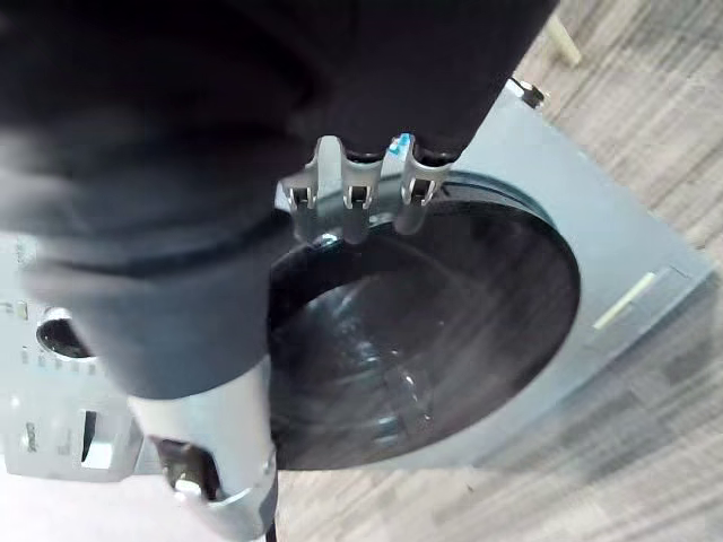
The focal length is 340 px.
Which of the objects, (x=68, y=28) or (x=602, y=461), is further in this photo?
(x=602, y=461)

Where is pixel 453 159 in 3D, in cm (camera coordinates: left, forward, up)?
(-2.9, 9.6, 3.5)

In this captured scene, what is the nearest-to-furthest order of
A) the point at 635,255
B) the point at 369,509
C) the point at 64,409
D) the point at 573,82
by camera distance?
the point at 64,409 < the point at 635,255 < the point at 573,82 < the point at 369,509

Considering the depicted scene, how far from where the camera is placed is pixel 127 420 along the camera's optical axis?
339mm

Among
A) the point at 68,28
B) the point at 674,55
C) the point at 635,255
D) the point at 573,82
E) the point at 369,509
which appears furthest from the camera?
the point at 369,509

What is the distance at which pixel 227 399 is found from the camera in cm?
6.3

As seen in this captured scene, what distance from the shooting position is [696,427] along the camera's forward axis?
0.432 m

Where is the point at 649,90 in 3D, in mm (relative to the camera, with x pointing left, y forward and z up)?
(-477, 538, 308)

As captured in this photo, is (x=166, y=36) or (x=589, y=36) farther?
(x=589, y=36)

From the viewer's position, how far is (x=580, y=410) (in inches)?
22.00

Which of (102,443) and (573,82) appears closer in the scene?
(102,443)

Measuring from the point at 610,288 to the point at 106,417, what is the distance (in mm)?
573

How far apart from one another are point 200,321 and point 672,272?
0.579m

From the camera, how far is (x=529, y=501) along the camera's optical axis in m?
0.601

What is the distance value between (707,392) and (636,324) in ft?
0.367

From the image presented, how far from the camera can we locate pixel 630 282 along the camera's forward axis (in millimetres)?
419

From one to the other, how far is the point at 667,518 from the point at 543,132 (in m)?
0.533

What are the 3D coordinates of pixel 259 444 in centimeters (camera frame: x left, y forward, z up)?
(1.9, 7.2, -3.4)

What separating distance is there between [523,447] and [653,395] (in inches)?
9.33

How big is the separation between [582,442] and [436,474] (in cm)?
35.7

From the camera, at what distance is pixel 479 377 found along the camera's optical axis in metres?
0.387

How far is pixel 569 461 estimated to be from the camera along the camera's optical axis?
1.826 feet

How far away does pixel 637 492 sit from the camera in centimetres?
47.1
